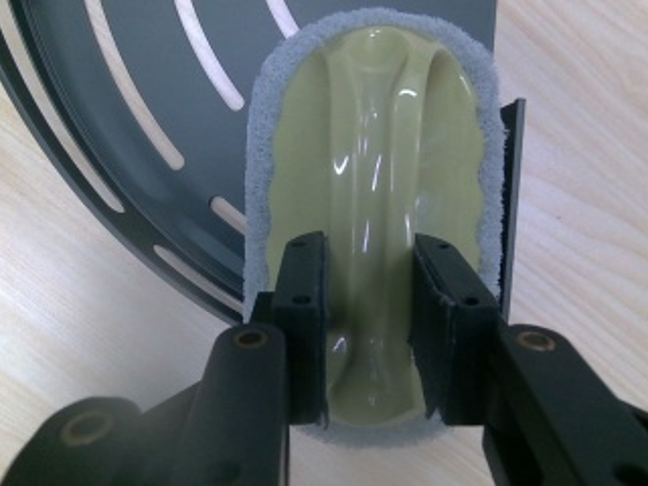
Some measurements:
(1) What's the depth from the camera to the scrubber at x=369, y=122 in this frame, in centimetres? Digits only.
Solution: 9.3
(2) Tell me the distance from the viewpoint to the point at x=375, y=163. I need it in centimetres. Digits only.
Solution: 9.3
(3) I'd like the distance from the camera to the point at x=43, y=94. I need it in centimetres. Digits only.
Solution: 20.8
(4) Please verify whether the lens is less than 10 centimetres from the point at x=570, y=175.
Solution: No
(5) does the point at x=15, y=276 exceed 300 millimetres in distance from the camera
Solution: No
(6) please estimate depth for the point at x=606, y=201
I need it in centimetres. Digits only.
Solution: 21.5
